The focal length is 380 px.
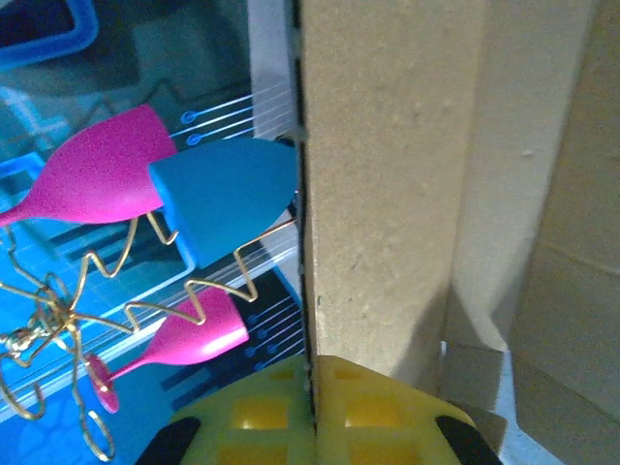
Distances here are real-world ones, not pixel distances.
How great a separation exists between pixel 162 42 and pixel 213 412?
0.390 meters

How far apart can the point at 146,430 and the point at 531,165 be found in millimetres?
734

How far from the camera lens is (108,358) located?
0.698m

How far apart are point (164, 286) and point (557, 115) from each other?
68.5 centimetres

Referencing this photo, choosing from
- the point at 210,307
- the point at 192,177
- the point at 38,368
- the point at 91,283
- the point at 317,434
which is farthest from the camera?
the point at 38,368

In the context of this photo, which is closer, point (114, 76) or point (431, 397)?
point (431, 397)

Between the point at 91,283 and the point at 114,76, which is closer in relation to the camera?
the point at 114,76

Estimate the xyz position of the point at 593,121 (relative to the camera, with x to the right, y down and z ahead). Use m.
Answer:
(0.124, -0.051, 0.165)

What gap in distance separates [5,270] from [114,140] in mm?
318

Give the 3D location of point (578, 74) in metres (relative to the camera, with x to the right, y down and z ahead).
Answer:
(0.115, -0.070, 0.162)

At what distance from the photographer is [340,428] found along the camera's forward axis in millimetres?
61

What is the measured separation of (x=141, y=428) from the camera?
66.8cm

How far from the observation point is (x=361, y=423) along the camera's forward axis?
0.073 metres

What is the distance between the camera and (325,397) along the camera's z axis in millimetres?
71

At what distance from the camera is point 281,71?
38.7 cm

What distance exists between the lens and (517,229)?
0.642ft

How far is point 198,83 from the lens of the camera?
16.60 inches
